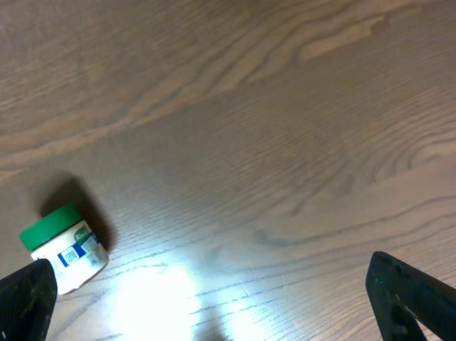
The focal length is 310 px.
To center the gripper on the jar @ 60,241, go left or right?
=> left
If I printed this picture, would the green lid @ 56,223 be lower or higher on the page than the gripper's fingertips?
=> Higher.
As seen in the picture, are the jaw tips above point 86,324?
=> Yes.
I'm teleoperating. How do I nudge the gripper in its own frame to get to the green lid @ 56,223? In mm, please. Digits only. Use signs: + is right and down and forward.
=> -161, 119, 205
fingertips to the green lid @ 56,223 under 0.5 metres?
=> Yes.
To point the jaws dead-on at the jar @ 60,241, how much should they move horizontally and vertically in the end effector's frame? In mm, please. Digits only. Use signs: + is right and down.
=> -152, 130
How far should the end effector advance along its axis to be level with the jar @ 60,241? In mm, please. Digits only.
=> 189
